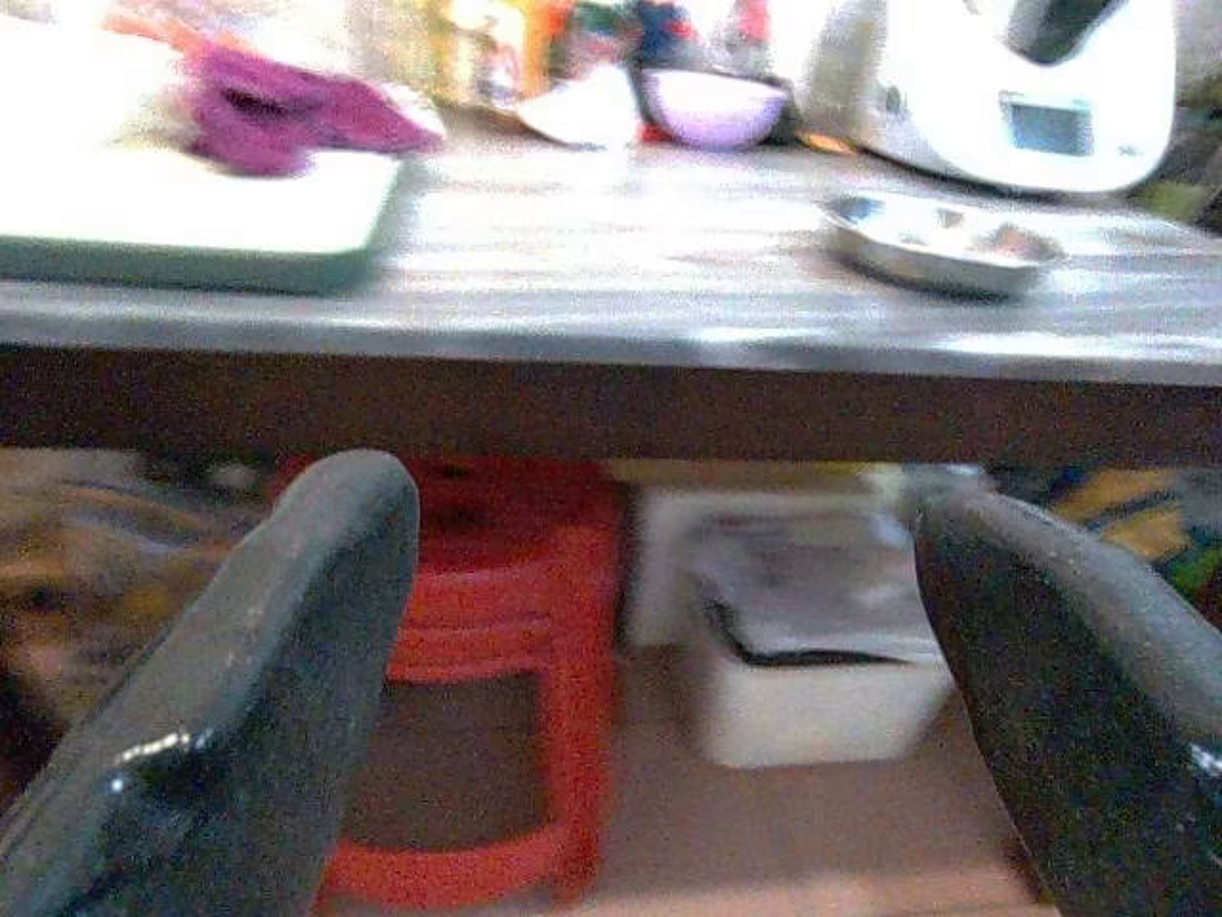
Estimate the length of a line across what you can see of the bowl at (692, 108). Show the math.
Actual size ≈ 14.2 cm
Edges: (646, 103), (778, 119)
Apparent size = √((778 − 646)² + (119 − 103)²) = 133 px
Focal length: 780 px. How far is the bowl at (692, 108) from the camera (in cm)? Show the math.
Depth = focal length × actual size ÷ apparent size = 780 × 14.2 ÷ 133 = 83.3 cm
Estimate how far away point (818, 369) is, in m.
0.406
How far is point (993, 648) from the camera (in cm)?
8.4
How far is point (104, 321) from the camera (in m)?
0.328
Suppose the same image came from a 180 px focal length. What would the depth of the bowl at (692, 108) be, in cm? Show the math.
Depth = focal length × actual size ÷ apparent size = 180 × 14.2 ÷ 133 = 19.2 cm
